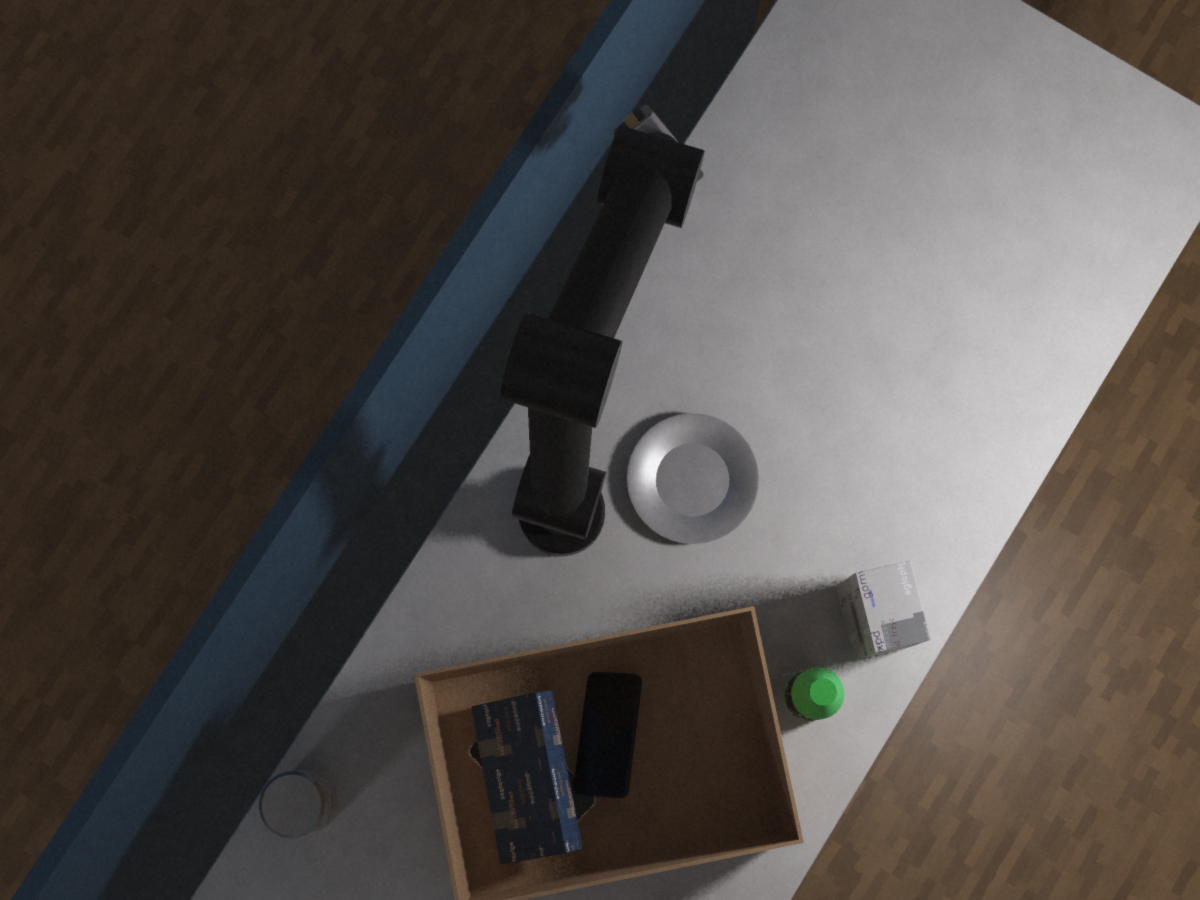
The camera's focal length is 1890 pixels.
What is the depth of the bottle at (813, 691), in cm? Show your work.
Real span ≈ 5.7 cm
Edge pixels: (809, 669), (819, 719)
Apparent span = sqrt((819 - 809)^2 + (719 - 669)^2) = 51 px
Depth = focal length * real span / apparent span = 1890 * 5.7 / 51 = 211.2 cm
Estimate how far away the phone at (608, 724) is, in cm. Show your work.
Real span ≈ 14.3 cm
Edge pixels: (600, 796), (615, 673)
Apparent span = sqrt((615 - 600)^2 + (796 - 673)^2) = 124 px
Depth = focal length * real span / apparent span = 1890 * 14.3 / 124 = 218.0 cm
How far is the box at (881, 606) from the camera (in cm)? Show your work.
Real span ≈ 9.2 cm
Edge pixels: (872, 569), (892, 651)
Apparent span = sqrt((892 - 872)^2 + (651 - 569)^2) = 84 px
Depth = focal length * real span / apparent span = 1890 * 9.2 / 84 = 207.0 cm
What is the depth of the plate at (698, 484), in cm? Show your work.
Real span ≈ 15.5 cm
Edge pixels: (646, 432), (738, 524)
Apparent span = sqrt((738 - 646)^2 + (524 - 432)^2) = 130 px
Depth = focal length * real span / apparent span = 1890 * 15.5 / 130 = 225.3 cm
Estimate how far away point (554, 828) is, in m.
2.13
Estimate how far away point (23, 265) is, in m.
2.99
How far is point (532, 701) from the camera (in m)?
2.15
